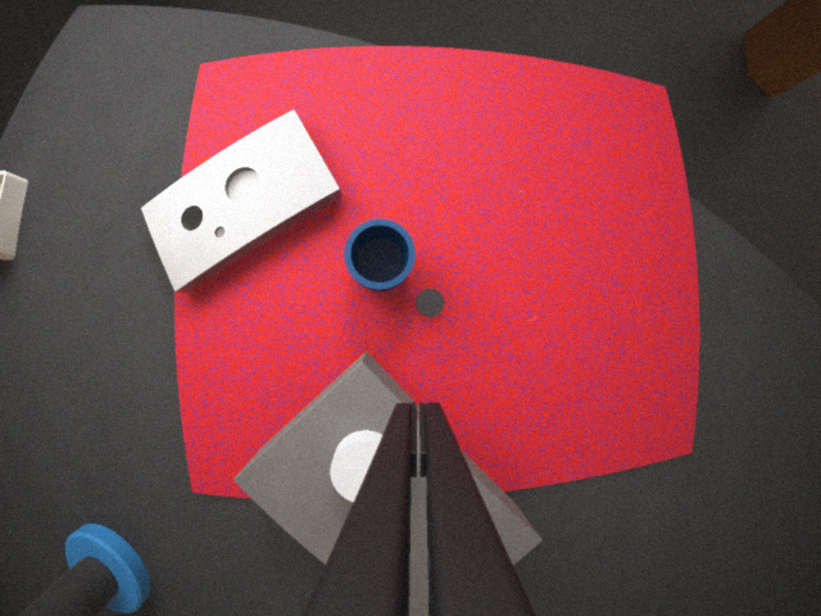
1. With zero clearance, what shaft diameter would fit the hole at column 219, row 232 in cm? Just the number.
0.8
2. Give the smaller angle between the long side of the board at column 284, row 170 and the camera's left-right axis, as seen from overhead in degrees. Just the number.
30
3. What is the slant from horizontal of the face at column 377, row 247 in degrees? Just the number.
1
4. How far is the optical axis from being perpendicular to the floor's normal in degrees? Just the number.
86
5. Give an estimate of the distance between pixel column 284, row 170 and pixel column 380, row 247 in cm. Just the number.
8.2
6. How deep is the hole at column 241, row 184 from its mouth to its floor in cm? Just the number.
0.7
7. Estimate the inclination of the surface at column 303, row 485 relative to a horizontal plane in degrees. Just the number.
0
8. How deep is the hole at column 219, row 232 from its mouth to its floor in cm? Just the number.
0.4
